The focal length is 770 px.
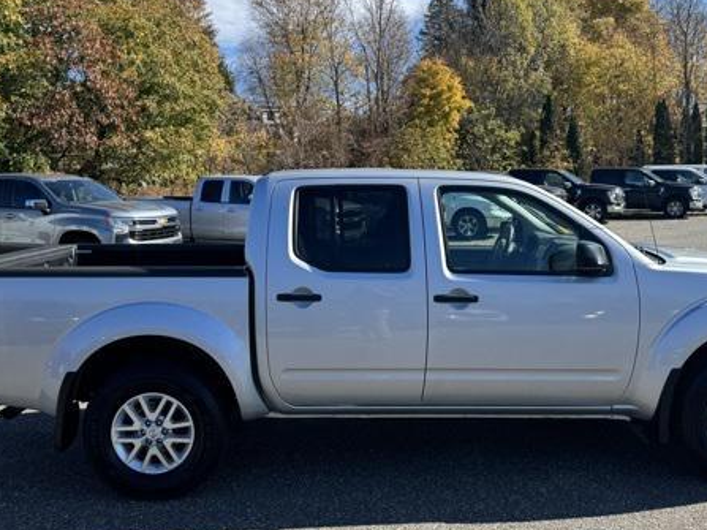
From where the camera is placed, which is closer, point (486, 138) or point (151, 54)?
point (151, 54)

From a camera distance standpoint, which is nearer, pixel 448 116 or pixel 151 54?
pixel 151 54

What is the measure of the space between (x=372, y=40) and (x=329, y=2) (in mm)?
3031

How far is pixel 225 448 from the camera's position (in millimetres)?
4454

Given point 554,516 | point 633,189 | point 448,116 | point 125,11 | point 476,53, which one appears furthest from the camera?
point 476,53

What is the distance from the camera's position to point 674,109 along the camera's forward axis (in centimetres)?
5321

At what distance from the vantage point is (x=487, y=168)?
41481 mm

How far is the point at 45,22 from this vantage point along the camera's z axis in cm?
2091

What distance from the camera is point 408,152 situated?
33.8 meters

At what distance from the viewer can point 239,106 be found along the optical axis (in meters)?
37.8

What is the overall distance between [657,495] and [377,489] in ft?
5.20

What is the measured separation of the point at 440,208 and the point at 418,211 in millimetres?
140

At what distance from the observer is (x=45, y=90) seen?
2083 cm

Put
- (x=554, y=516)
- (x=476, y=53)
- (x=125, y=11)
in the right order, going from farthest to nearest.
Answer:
(x=476, y=53) > (x=125, y=11) > (x=554, y=516)

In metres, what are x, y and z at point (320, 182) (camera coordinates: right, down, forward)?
(-0.20, -0.49, 4.50)

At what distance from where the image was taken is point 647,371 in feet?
14.2

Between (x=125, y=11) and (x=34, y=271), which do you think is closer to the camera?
(x=34, y=271)

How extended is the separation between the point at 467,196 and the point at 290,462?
203cm

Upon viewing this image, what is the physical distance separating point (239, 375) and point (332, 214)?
1.06 m

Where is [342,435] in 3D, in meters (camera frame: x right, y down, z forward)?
(-0.08, 1.20, 5.44)

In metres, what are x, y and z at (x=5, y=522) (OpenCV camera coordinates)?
(-1.85, 1.37, 4.18)

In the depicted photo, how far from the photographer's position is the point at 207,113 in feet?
86.0

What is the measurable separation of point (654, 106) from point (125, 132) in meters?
38.0
